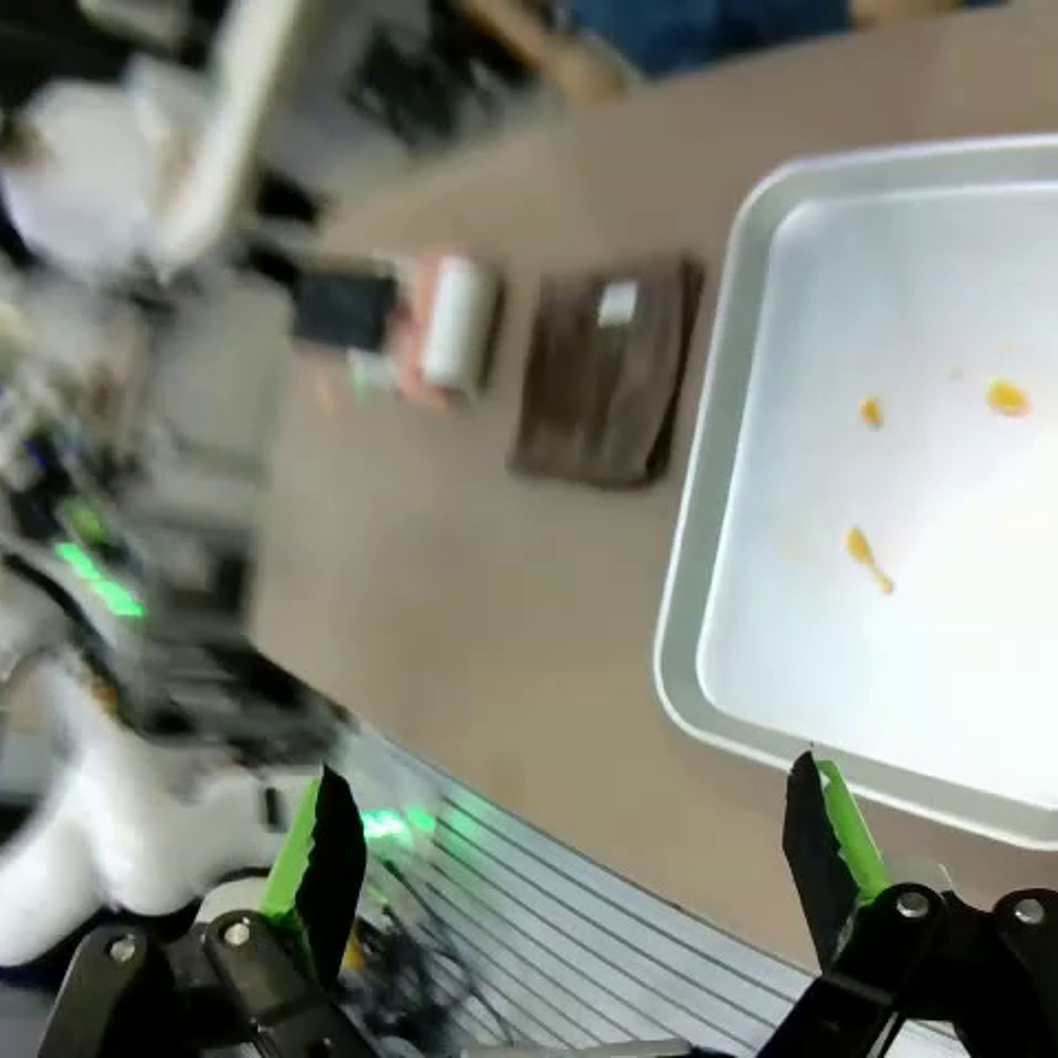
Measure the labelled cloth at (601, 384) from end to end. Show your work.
Physical size ≈ 16.6 cm
Endpoints: (584, 482), (623, 267)
Size in pixels = √((623 - 584)² + (482 - 267)²) = 219 px
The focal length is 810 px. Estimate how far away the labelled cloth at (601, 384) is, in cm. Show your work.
Distance = focal length · physical size / size in pixels = 810 · 16.6 / 219 = 61.4 cm
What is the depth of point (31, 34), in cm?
353.9
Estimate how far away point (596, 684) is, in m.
0.566
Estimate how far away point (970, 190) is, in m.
0.384
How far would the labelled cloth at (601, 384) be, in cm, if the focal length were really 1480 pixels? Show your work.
Distance = focal length · physical size / size in pixels = 1480 · 16.6 / 219 = 112.2 cm
